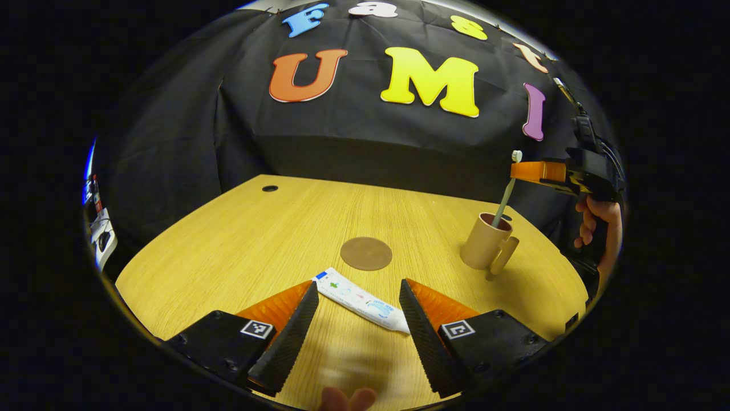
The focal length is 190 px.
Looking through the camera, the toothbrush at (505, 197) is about 23.8 cm away.
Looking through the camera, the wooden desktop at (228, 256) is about 25.2 cm away.
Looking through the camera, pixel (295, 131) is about 55.4 cm away.
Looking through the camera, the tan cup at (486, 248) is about 25.8 cm away.
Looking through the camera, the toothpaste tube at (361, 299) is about 20.9 cm away.
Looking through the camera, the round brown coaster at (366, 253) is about 31.2 cm away.
